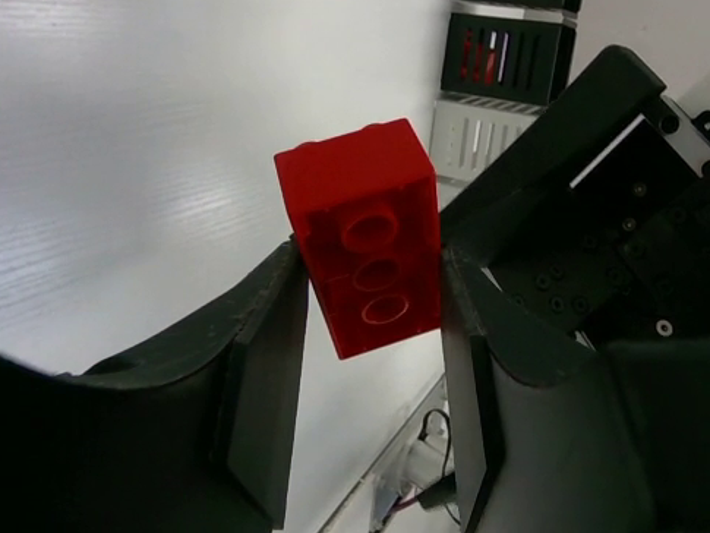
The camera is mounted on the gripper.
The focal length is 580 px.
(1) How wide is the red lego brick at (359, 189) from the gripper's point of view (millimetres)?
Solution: 31 millimetres
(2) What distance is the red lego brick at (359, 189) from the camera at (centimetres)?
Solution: 11.9 centimetres
